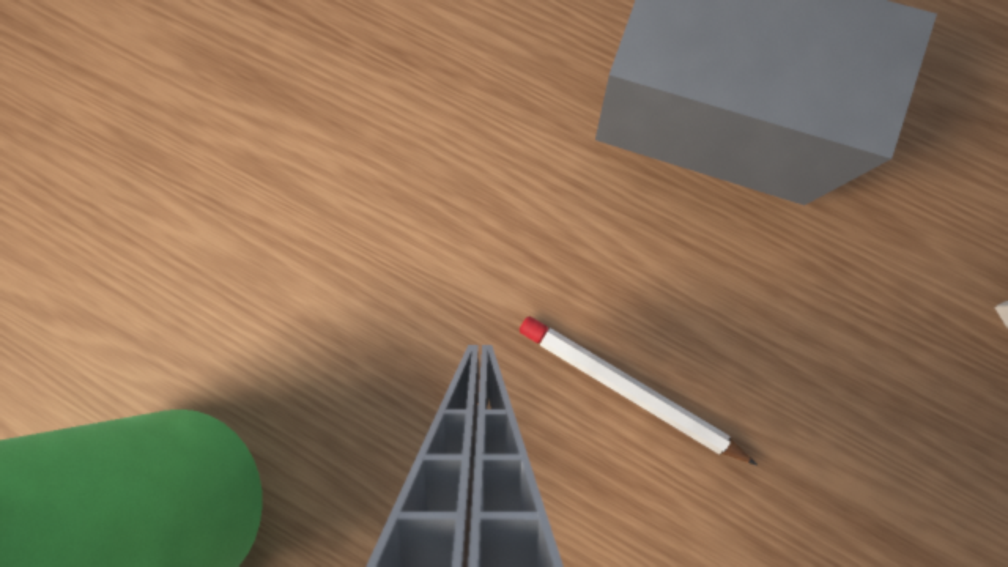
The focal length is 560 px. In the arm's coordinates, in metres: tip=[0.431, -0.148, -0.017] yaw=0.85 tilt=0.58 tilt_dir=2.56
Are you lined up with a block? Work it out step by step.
Block: pixel (766, 88)
Where the gripper would land: (496, 362)
Error right in the picture ≈ 0.077 m
Error up in the picture ≈ 0.076 m
Picture right, in the arm's axes = (cos(yaw), sin(yaw)) = (cos(0.85), sin(0.85)) = (0.660, 0.751)
Picture up, in the arm's axes = (-sin(yaw), cos(yaw)) = (-0.751, 0.660)
Move = error right * picture right + error up * picture up = 0.077 * (0.660, 0.751) + 0.076 * (-0.751, 0.660) = (-0.006, 0.108) m
New position = tip + move = (0.431, -0.148) + (-0.006, 0.108) = (0.425, -0.040) m
Distance to move = sqrt((-0.006)^2 + 0.108^2) = 0.108 m
Lined up (within 0.02 m)? 0.108 >= 0.02, so no
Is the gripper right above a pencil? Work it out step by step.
Pencil: pixel (632, 389)
Where the gripper would land: (496, 362)
Error right in the picture ≈ 0.047 m
Error up in the picture ≈ -0.008 m
Picture right, in the arm's axes = (cos(yaw), sin(yaw)) = (cos(0.85), sin(0.85)) = (0.660, 0.751)
Picture up, in the arm's axes = (-sin(yaw), cos(yaw)) = (-0.751, 0.660)
Move = error right * picture right + error up * picture up = 0.047 * (0.660, 0.751) + (-0.008) * (-0.751, 0.660) = (0.037, 0.030) m
New position = tip + move = (0.431, -0.148) + (0.037, 0.030) = (0.468, -0.118) m
Distance to move = sqrt(0.037^2 + 0.030^2) = 0.048 m
Lined up (within 0.02 m)? 0.048 >= 0.02, so no
